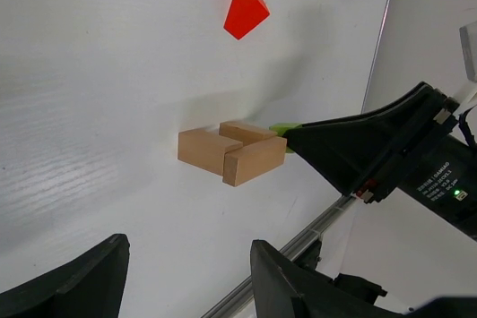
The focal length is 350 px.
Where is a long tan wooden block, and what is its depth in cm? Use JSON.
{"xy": [250, 161], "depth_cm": 27.9}
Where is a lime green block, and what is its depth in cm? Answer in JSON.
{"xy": [282, 127], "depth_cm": 33.0}
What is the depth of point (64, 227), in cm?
24.3
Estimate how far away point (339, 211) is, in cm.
73.2
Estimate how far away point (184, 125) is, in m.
0.30
